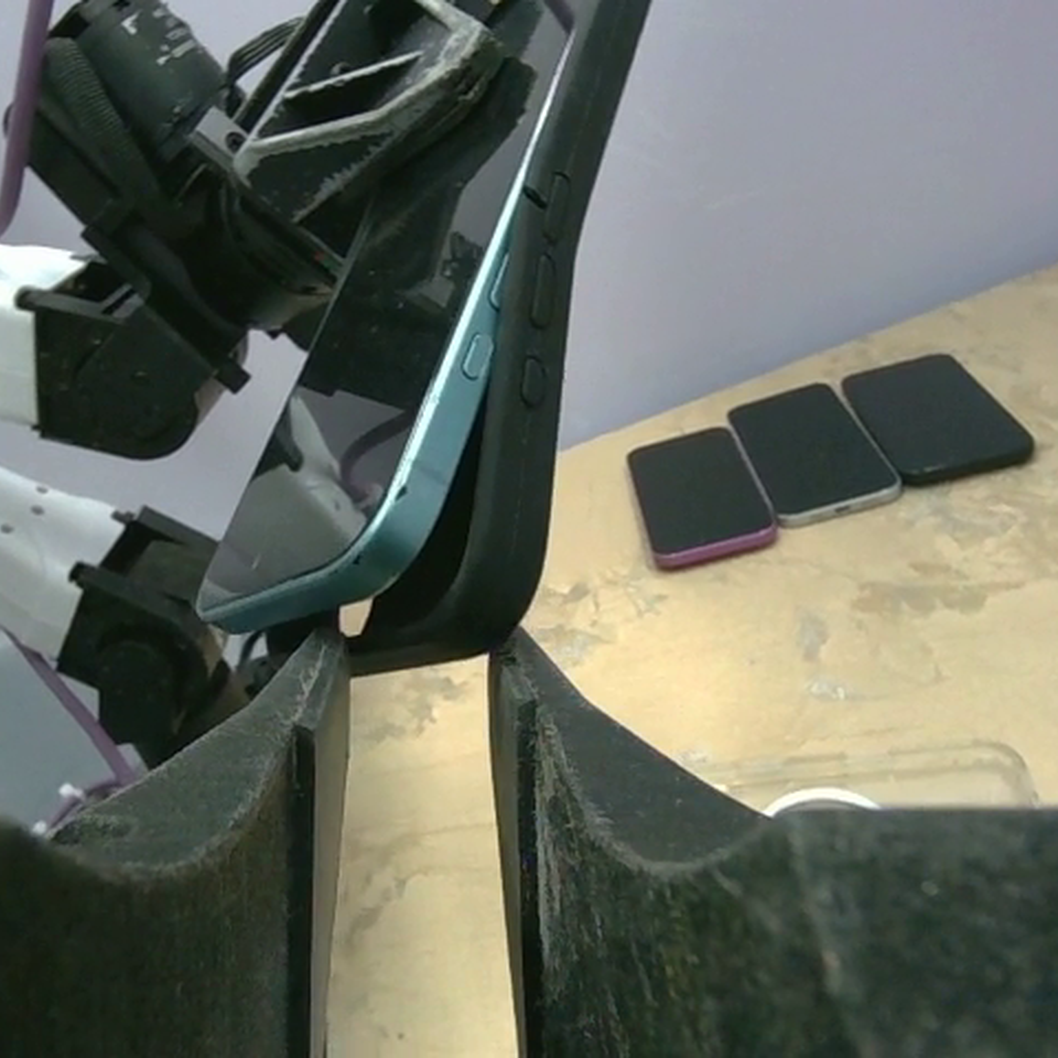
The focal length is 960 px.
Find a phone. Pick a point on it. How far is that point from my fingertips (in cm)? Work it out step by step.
Where the fingertips would meet: pixel (419, 642), depth: about 15.0 cm
Phone: pixel (823, 472), depth: about 56.1 cm
Ahead = object depth - fingertip depth = 56.1 - 15.0 = 41.1 cm
Right of the fingertips: about 23.2 cm
Down from the fingertips: about -5.8 cm
Distance = sqrt(ahead^2 + right^2 + down^2) = sqrt(41.1^2 + 23.2^2 + (-5.8)^2) = 47.6 cm
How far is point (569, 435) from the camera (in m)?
0.750
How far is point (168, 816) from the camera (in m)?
0.075
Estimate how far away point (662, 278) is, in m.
0.700
